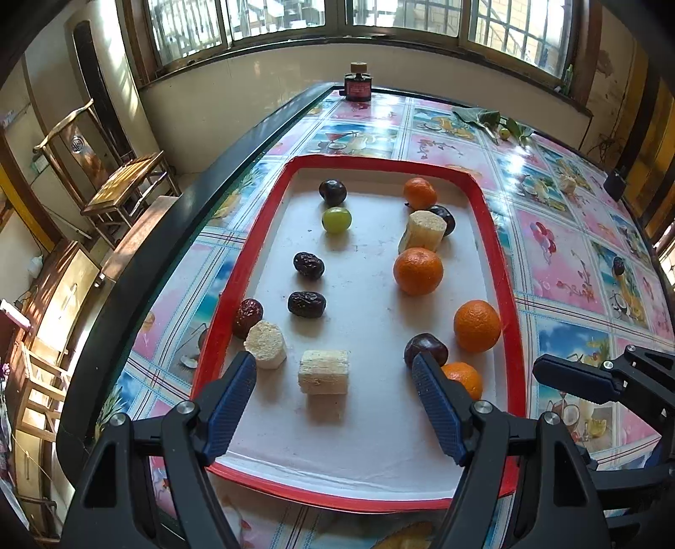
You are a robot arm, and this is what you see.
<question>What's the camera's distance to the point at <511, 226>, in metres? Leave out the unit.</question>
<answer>0.234</answer>
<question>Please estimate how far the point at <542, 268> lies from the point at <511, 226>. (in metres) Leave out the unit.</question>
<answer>0.060</answer>
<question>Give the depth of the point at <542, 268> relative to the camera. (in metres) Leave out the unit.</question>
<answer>0.203</answer>
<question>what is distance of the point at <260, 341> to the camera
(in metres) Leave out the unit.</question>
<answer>0.152</answer>
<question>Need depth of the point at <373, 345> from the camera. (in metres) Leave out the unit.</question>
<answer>0.172</answer>
